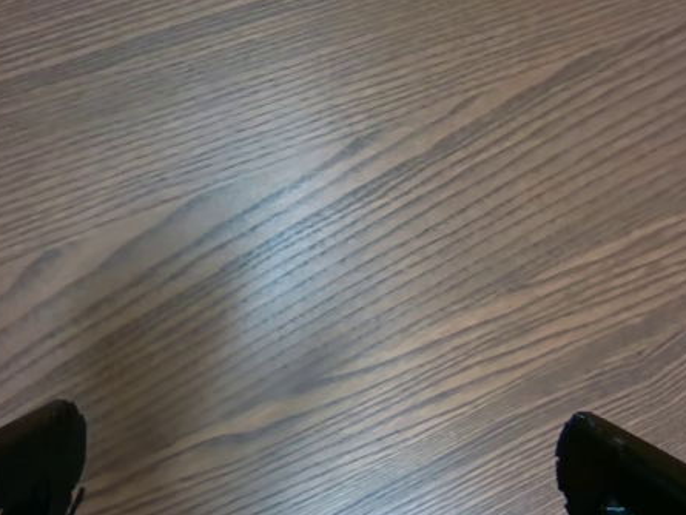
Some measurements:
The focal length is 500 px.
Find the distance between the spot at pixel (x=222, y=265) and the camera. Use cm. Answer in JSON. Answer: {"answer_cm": 27}
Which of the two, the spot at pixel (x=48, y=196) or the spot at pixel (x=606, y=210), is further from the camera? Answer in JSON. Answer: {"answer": "spot at pixel (x=606, y=210)"}
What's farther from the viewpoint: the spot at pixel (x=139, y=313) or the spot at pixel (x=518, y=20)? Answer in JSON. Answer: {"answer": "spot at pixel (x=518, y=20)"}
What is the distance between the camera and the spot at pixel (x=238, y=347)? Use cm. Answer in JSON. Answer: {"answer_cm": 27}
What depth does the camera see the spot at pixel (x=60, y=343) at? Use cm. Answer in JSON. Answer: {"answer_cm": 25}
